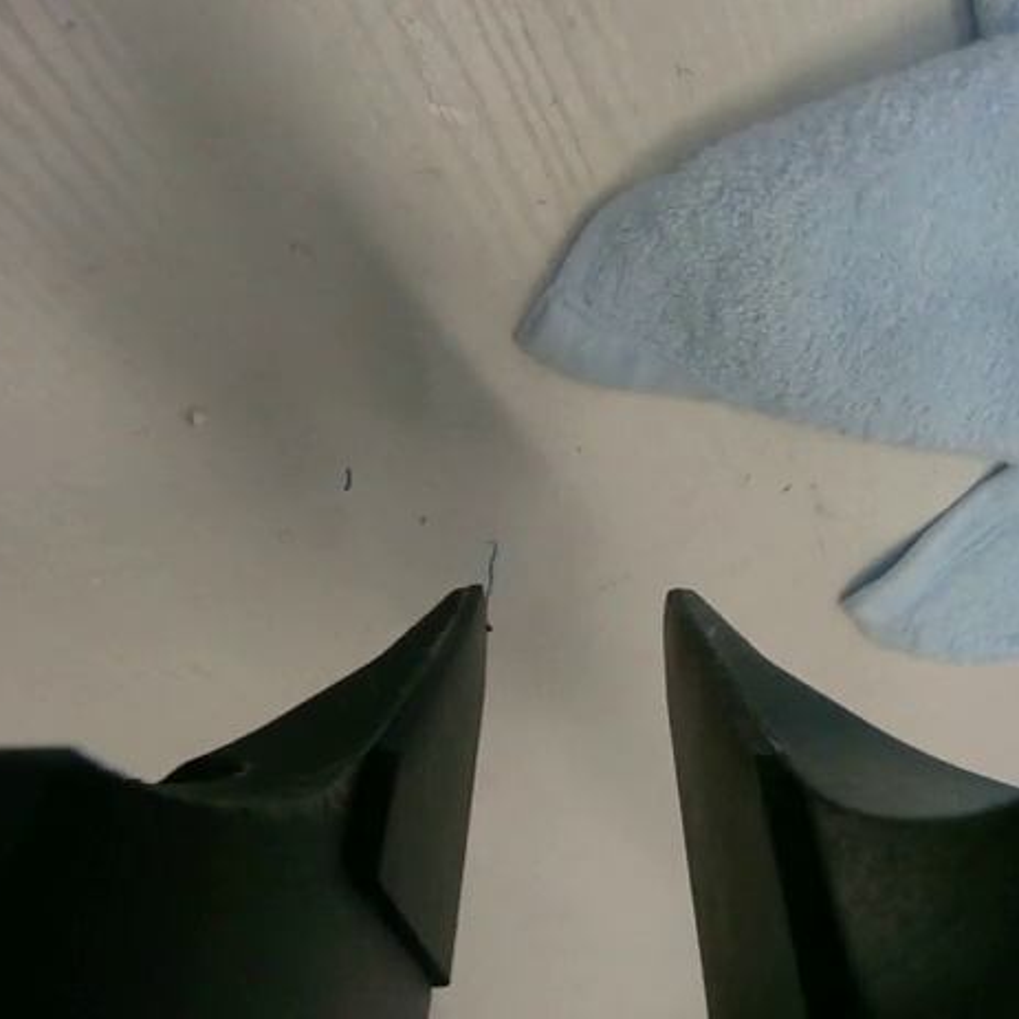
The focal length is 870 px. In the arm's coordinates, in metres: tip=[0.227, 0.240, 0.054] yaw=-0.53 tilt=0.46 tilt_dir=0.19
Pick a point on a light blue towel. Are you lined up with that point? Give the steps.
Light blue towel: pixel (991, 254)
Spot straight below the gripper: (498, 475)
Gap right in the picture ≈ 0.105 m
Gap up in the picture ≈ 0.042 m
Picture right, in the arm's axes = (cos(yaw), sin(yaw)) = (cos(-0.53), sin(-0.53)) = (0.863, -0.506)
Picture up, in the arm's axes = (-sin(yaw), cos(yaw)) = (0.506, 0.863)
Move = gap right × picture right + gap up × picture up = 0.105 × (0.863, -0.506) + 0.042 × (0.506, 0.863) = (0.112, -0.017) m
New position = tip + move = (0.227, 0.240) + (0.112, -0.017) = (0.339, 0.223) m
Length of the move = √(0.112² + (-0.017)²) = 0.113 m
Lined up (within 0.02 m)? 0.113 ≥ 0.02, so no
